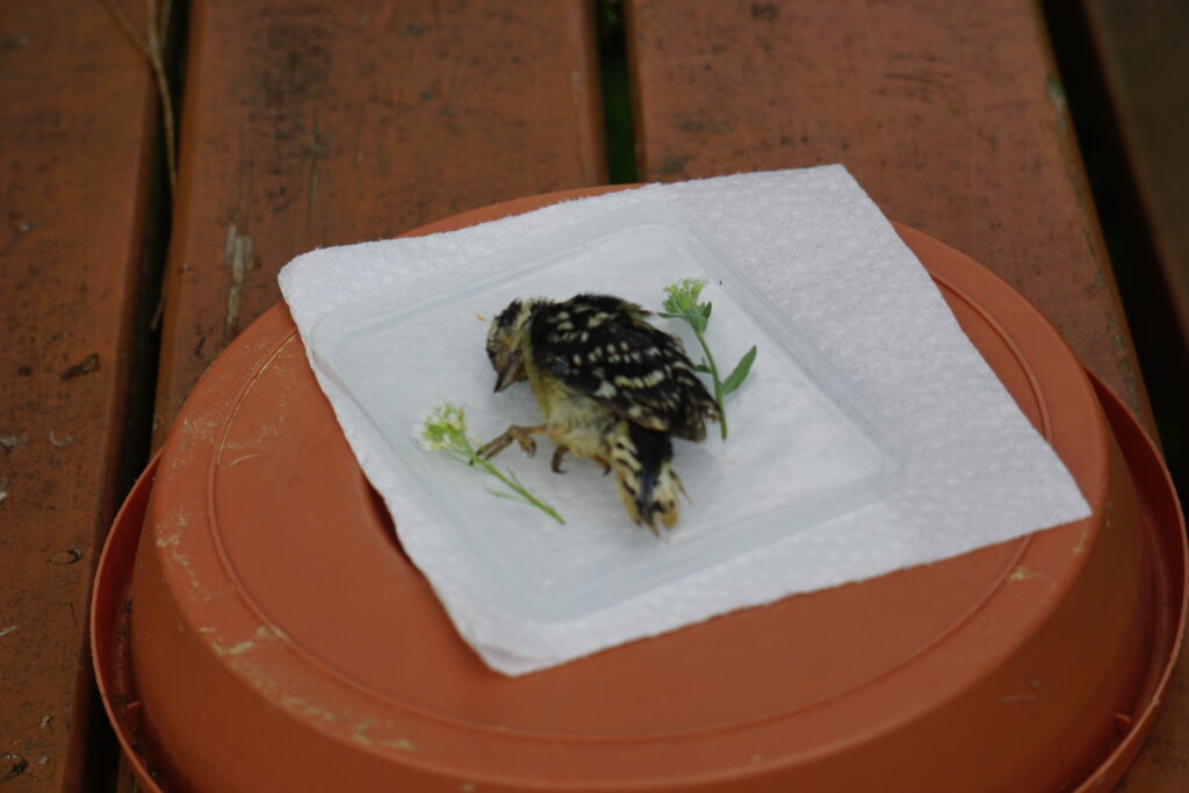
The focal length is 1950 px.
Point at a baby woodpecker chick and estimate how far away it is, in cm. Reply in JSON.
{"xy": [604, 393], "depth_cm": 56.9}
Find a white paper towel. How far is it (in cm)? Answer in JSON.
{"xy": [838, 321], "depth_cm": 62.5}
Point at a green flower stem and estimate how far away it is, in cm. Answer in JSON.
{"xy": [465, 452], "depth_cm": 57.8}
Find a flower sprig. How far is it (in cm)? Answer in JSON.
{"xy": [698, 323], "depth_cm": 60.8}
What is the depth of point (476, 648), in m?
0.534
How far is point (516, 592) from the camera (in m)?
0.550
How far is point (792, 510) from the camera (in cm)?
56.4
